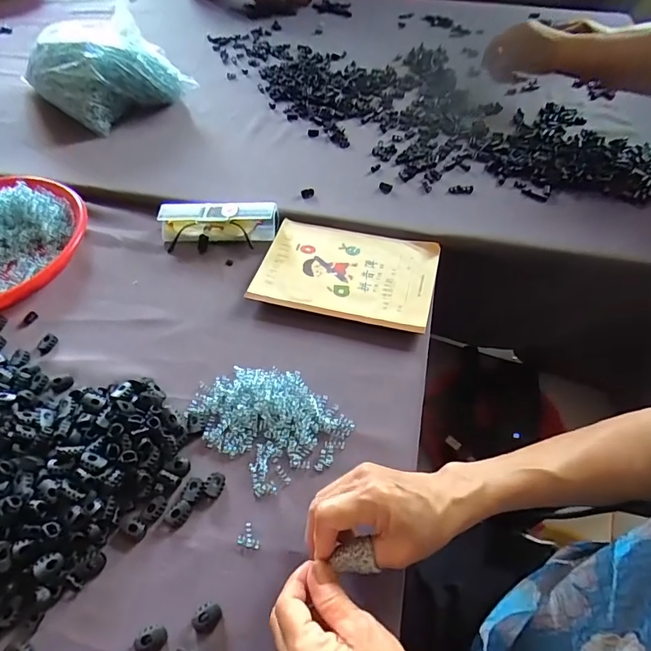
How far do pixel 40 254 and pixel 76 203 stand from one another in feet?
0.312

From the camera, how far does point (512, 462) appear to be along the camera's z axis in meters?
0.370

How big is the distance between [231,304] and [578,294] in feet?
1.502

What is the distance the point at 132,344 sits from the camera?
51.8 centimetres

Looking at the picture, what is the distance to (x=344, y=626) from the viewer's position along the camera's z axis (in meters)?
0.291

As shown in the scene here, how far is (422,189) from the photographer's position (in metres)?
0.657

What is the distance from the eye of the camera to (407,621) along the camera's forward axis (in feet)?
1.412

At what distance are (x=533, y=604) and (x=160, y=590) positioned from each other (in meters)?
0.294

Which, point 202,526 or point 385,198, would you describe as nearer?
point 202,526

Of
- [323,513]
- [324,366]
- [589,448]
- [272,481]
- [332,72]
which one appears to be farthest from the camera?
[332,72]

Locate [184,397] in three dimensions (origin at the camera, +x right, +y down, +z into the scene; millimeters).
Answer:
(-145, 74, 474)

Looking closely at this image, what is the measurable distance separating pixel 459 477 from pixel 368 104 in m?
0.683

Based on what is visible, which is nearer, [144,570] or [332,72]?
[144,570]

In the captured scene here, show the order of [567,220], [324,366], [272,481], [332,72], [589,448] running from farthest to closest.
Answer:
[332,72], [567,220], [324,366], [272,481], [589,448]

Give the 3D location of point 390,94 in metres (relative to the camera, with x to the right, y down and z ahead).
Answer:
(0.117, -0.417, 0.830)

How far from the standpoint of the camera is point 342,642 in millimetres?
283

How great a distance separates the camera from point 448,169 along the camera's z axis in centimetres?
68.6

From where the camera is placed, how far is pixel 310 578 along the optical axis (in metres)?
0.320

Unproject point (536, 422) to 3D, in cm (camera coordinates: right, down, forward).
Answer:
(38.7, 17.7, 84.4)

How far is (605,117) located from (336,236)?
564mm

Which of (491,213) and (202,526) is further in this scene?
(491,213)

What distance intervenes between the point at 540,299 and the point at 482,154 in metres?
0.241

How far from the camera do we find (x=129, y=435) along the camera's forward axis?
418 millimetres
